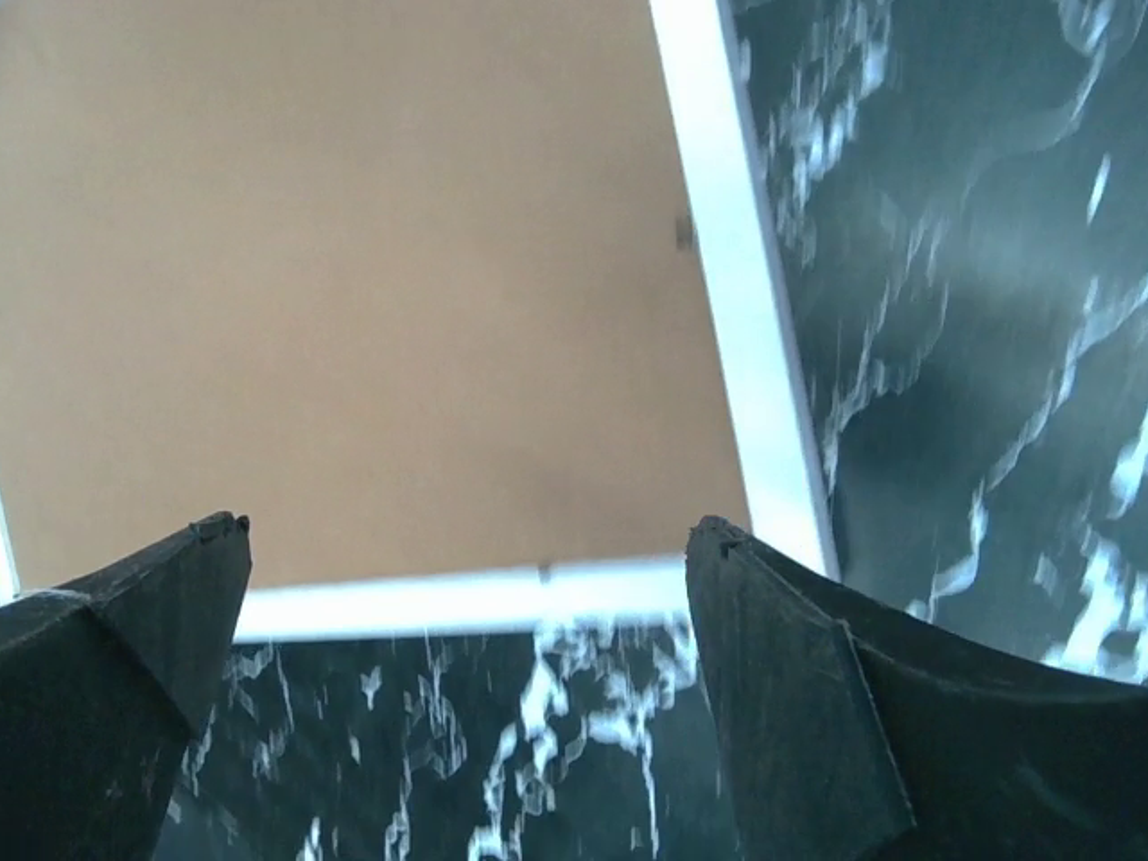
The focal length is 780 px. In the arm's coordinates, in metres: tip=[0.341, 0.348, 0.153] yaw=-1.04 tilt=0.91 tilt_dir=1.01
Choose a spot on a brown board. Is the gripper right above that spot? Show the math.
Brown board: pixel (329, 269)
Going straight down, the gripper lands at: (664, 461)
Offset right in the image: about -0.135 m
Offset up in the image: about 0.069 m
Image right, in the arm's axes = (cos(yaw), sin(yaw)) = (cos(-1.04), sin(-1.04)) = (0.506, -0.862)
Image up, in the arm's axes = (-sin(yaw), cos(yaw)) = (0.862, 0.506)
Move = offset right * image right + offset up * image up = -0.135 * (0.506, -0.862) + 0.069 * (0.862, 0.506) = (-0.009, 0.151) m
Target = tip + move = (0.341, 0.348) + (-0.009, 0.151) = (0.332, 0.499) m
Distance to move = sqrt((-0.009)^2 + 0.151^2) = 0.151 m
Lined up (within 0.02 m)? 0.151 >= 0.02, so no
